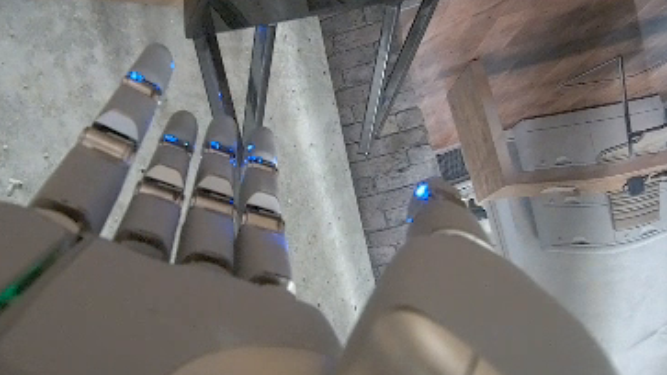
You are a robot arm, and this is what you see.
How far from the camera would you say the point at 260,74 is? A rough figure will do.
The distance between the lens and the point at 260,74 is 29 centimeters.
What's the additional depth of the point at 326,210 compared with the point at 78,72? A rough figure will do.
The depth gap between the point at 78,72 and the farther point at 326,210 is 32 centimeters.
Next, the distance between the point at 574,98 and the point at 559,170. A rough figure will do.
A straight line from the point at 574,98 to the point at 559,170 would be 8 centimeters long.
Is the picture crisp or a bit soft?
A bit soft and grainy.
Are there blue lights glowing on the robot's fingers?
Yes, there are.
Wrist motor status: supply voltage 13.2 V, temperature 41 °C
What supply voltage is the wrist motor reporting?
13.2 V
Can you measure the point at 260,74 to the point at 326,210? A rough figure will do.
A string stretched from the point at 260,74 to the point at 326,210 would measure 38 centimeters.
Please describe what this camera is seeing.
A grey robotic hand with its fingers spread fills the lower part of the view, with small blue lights near the fingertips. Behind it are a pale, speckled floor, a strip of grey brick pattern and some dark metal legs. Wooden surfaces and white items appear on the right side.
